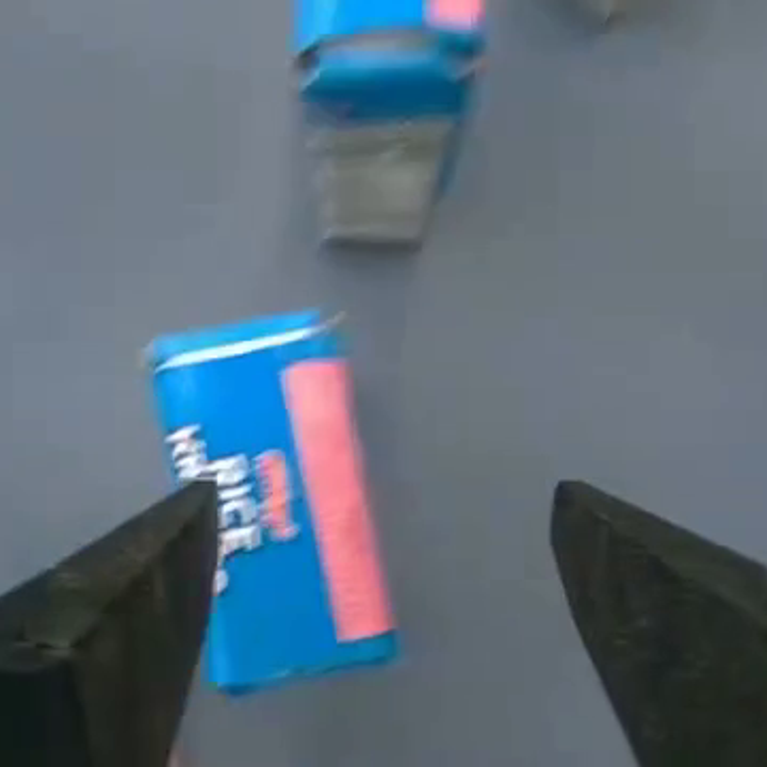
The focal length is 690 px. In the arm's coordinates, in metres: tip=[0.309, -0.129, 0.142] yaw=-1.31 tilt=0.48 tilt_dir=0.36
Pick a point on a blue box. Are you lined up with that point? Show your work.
Blue box: at (250, 376)
Going straight down, the gripper lands at: (375, 492)
Gap right in the picture ≈ -0.027 m
Gap up in the picture ≈ 0.026 m
Picture right, in the arm's axes = (cos(yaw), sin(yaw)) = (cos(-1.31), sin(-1.31)) = (0.258, -0.966)
Picture up, in the arm's axes = (-sin(yaw), cos(yaw)) = (0.966, 0.258)
Move = gap right * picture right + gap up * picture up = -0.027 * (0.258, -0.966) + 0.026 * (0.966, 0.258) = (0.018, 0.033) m
Target = tip + move = (0.309, -0.129) + (0.018, 0.033) = (0.327, -0.096) m
Length of the move = sqrt(0.018^2 + 0.033^2) = 0.038 m
Lined up (within 0.02 m)? 0.038 >= 0.02, so no
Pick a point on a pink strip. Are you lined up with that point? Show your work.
Pink strip: at (316, 386)
Going straight down, the gripper lands at: (375, 492)
Gap right in the picture ≈ -0.013 m
Gap up in the picture ≈ 0.023 m
Picture right, in the arm's axes = (cos(yaw), sin(yaw)) = (cos(-1.31), sin(-1.31)) = (0.258, -0.966)
Picture up, in the arm's axes = (-sin(yaw), cos(yaw)) = (0.966, 0.258)
Move = gap right * picture right + gap up * picture up = -0.013 * (0.258, -0.966) + 0.023 * (0.966, 0.258) = (0.019, 0.018) m
Target = tip + move = (0.309, -0.129) + (0.019, 0.018) = (0.328, -0.111) m
Length of the move = sqrt(0.019^2 + 0.018^2) = 0.026 m
Lined up (within 0.02 m)? 0.026 >= 0.02, so no
